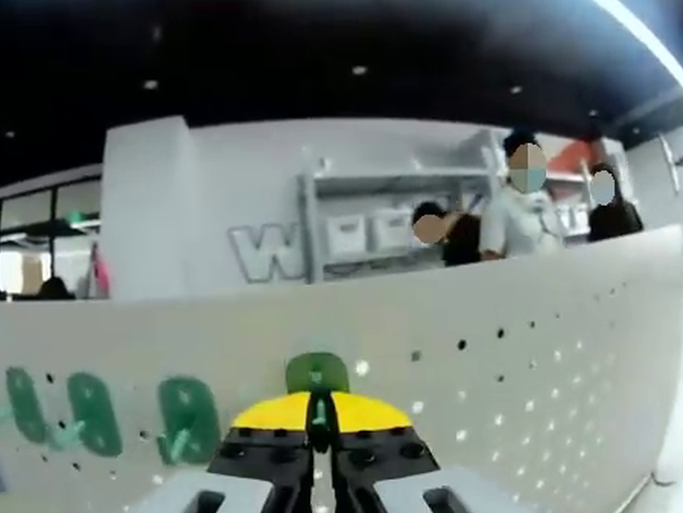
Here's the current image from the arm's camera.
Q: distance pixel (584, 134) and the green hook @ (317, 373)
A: 16.3 ft
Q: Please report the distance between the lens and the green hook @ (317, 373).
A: 0.4 ft
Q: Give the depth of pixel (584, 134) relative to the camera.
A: 10.8 ft
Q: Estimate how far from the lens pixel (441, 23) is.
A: 5.9 ft
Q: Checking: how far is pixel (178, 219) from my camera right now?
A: 7.3 ft
